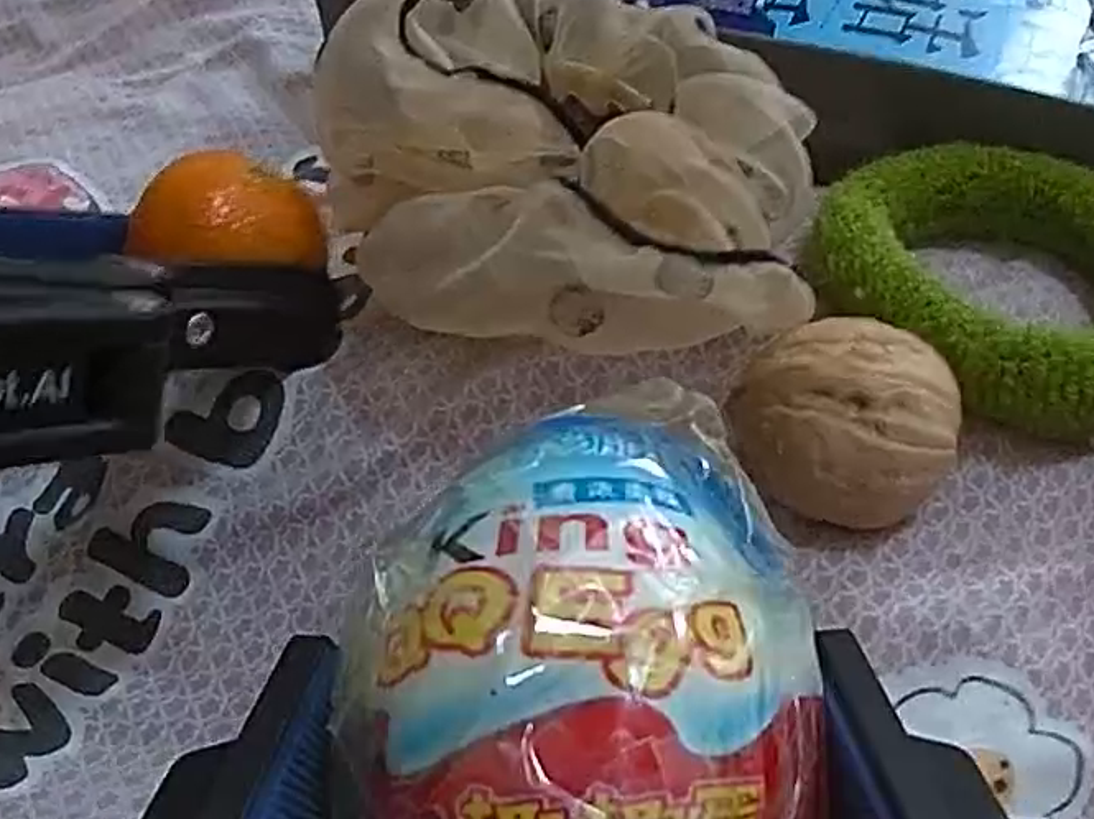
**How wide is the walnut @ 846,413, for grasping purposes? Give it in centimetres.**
To fit around the walnut @ 846,413, the fingers should spread 3.3 centimeters.

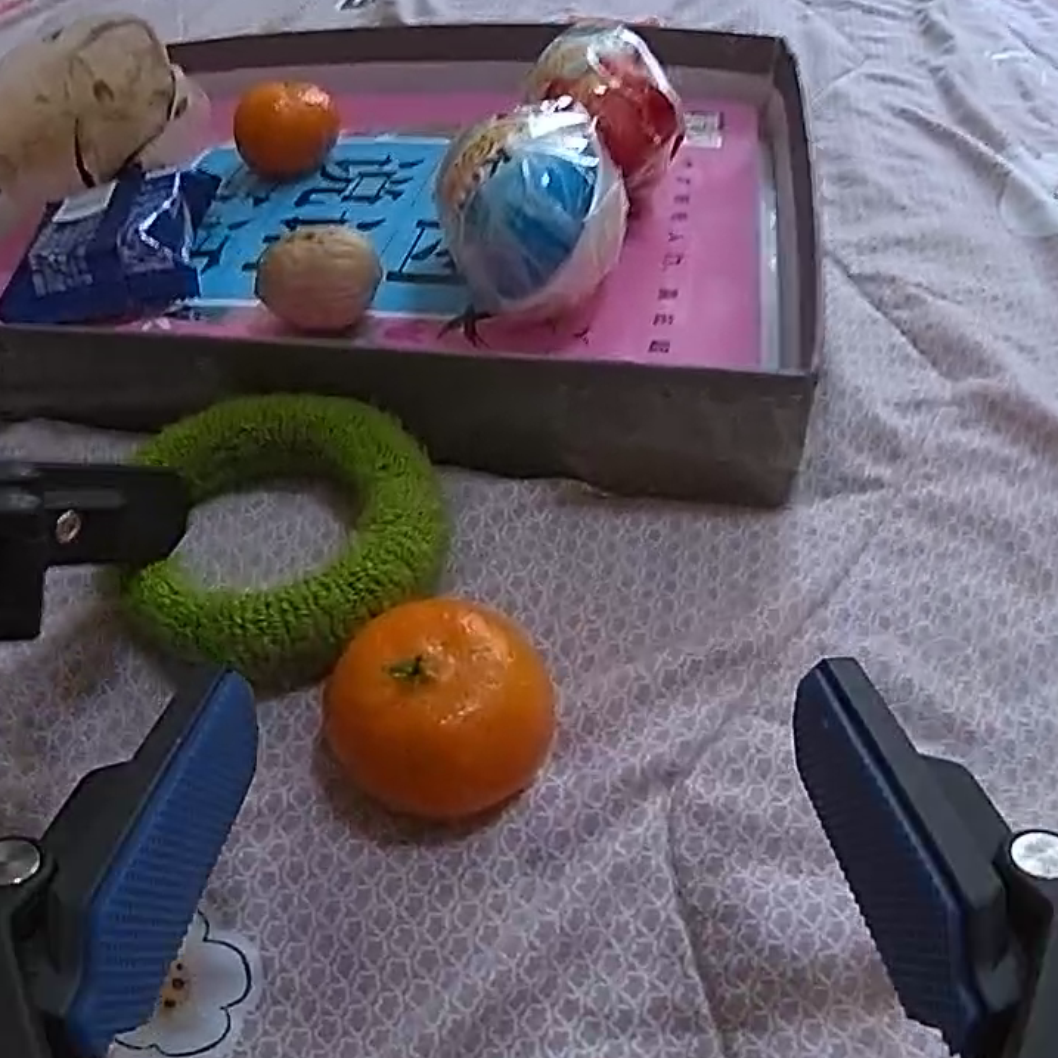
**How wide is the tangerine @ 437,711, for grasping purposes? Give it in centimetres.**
To fit around the tangerine @ 437,711, the fingers should spread 3.8 centimeters.

